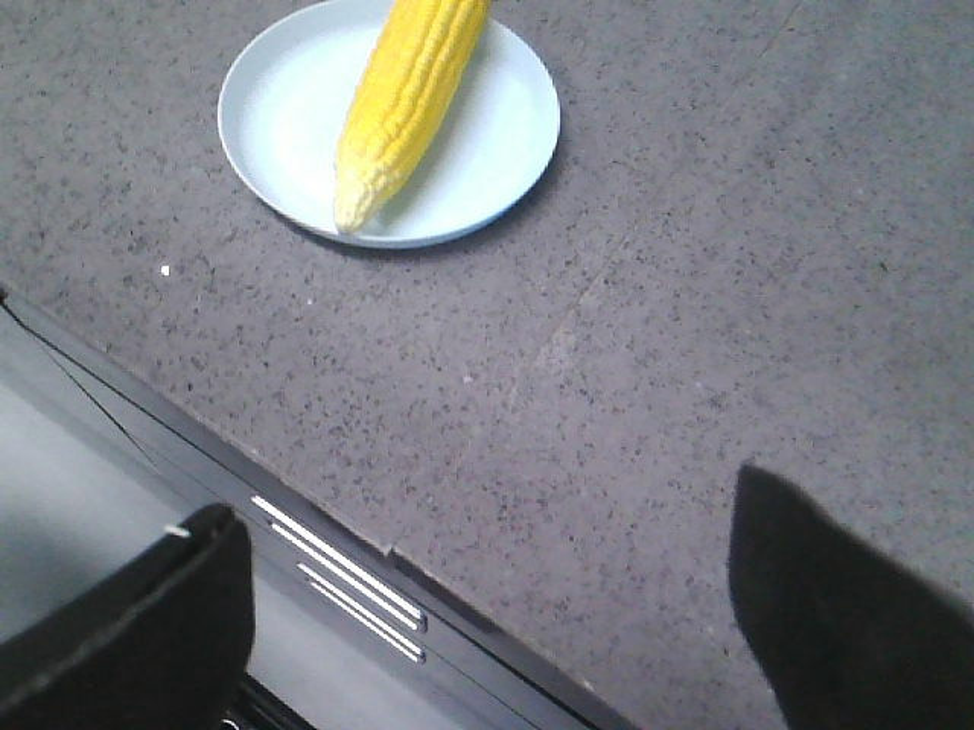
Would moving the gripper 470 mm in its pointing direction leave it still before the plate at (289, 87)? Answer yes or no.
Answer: no
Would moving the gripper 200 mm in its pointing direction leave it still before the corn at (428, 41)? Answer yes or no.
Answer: yes
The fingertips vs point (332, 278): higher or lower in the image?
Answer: The fingertips are lower in the image.
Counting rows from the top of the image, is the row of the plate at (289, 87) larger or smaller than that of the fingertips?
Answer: The row number is smaller for the plate at (289, 87).
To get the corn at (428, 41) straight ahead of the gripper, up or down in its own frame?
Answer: You'd move up.
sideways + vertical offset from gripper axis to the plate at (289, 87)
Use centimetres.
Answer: You'd move 11.6 cm left and 5.9 cm up.
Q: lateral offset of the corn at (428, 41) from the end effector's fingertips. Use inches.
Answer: Roughly 1.3 in left for the corn at (428, 41).
